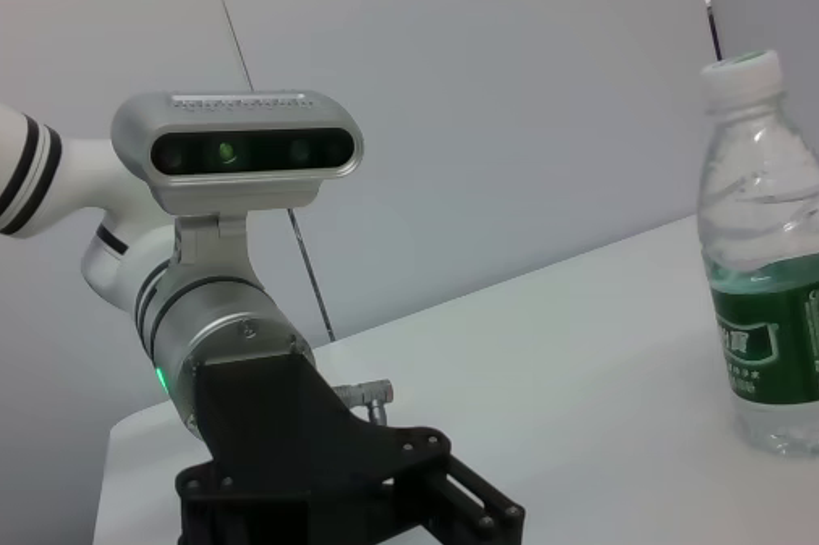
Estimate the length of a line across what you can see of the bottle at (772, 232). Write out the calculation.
True span ≈ 17.7 cm
Edge pixels: (739, 58), (814, 453)
Span in the image = sqrt((814 - 739)^2 + (453 - 58)^2) = 402 px
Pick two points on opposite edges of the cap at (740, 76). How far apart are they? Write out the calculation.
True span ≈ 2.0 cm
Edge pixels: (736, 57), (748, 104)
Span in the image = sqrt((748 - 736)^2 + (104 - 57)^2) = 49 px
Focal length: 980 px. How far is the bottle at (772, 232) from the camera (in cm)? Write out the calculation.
Distance from the camera = focal length * true span / span in the image = 980 * 17.7 / 402 = 43.1 cm
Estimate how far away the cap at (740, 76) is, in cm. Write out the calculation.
Distance from the camera = focal length * true span / span in the image = 980 * 2.0 / 49 = 40.0 cm
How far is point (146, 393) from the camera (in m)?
0.837
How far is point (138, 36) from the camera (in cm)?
76.8
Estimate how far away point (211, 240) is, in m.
0.426
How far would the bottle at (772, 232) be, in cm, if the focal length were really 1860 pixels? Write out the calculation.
Distance from the camera = focal length * true span / span in the image = 1860 * 17.7 / 402 = 81.9 cm
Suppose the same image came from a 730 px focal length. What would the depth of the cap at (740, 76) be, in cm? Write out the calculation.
Distance from the camera = focal length * true span / span in the image = 730 * 2.0 / 49 = 29.8 cm
